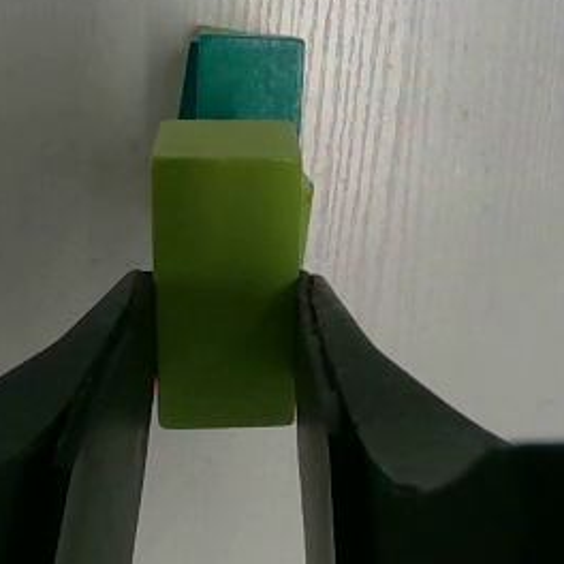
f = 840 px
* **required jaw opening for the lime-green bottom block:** 0.02 m
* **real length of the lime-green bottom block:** 0.05 m
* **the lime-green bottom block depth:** 0.13 m
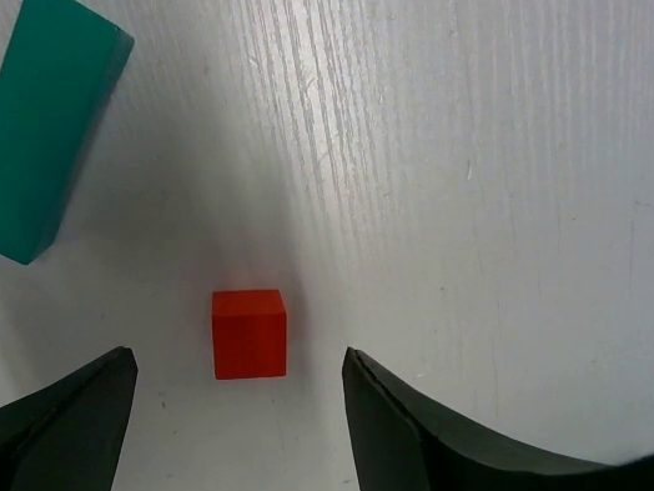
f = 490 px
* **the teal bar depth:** 0.13 m
